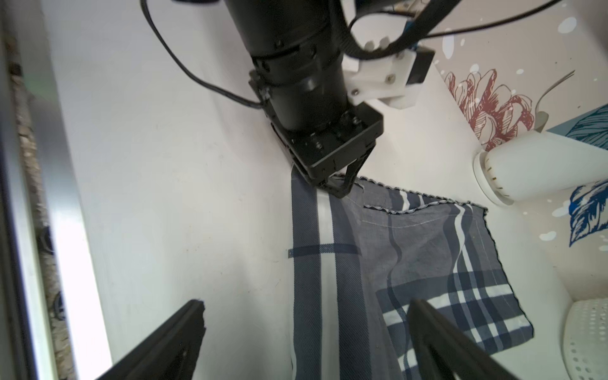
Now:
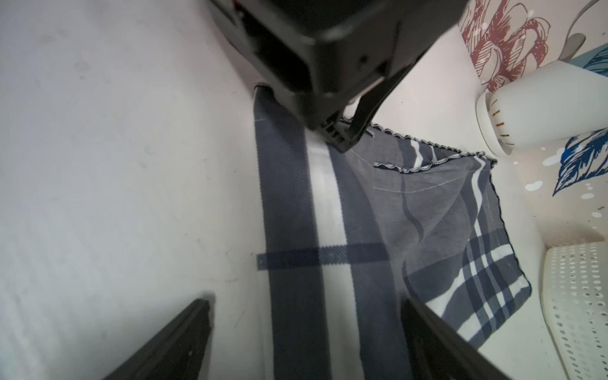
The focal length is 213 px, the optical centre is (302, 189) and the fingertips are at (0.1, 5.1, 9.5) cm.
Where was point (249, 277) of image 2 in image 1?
[284, 261]
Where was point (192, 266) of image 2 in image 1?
[257, 251]
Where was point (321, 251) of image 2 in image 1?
[320, 246]
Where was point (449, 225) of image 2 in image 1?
[431, 255]
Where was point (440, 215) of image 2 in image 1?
[418, 244]
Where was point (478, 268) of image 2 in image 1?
[467, 298]
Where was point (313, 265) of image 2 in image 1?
[316, 253]
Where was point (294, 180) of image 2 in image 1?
[309, 210]
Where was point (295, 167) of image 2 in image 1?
[310, 203]
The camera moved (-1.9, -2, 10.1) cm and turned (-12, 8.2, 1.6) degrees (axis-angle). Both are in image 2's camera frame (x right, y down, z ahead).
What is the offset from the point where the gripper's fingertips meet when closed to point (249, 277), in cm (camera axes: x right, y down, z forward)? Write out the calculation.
Same point in image 1: (284, 261)
Lens distortion: small
Corrected for the turn = (284, 261) rotated by (12, -8.2, -1.6) degrees = (256, 216)
Disparity in y = 216 - 277 = -61 px
Pixels from centre = 216 - 189 = 27 px
Depth = (focal length · move down - pixels from centre · move ahead) / disparity = (213 · (-2) - 27 · 10.1) / (-61) = (-426 - 272.7) / (-61) = -698.7 / (-61) = 11.5 cm
Right of the camera ≈ -2.9 cm
Down from the camera ≈ 4.5 cm
Offset = (right, down, depth) - fingertips = (-2.9, 4.5, 11.5) - (0.1, 5.1, 9.5) = (-3.0, -0.6, 2.0) cm
If I closed now, would that point be between the fingertips? no
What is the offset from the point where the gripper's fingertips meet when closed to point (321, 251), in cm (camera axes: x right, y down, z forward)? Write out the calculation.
Same point in image 1: (320, 246)
Lens distortion: small, but non-square pixels can throw off triangulation
Estimated depth ≈ 10.7 cm
Right of the camera ≈ 1.0 cm
Down from the camera ≈ 2.9 cm
Offset = (right, down, depth) - fingertips = (1.0, 2.9, 10.7) - (0.1, 5.1, 9.5) = (0.9, -2.2, 1.2) cm
If I closed now, would that point be between the fingertips? no
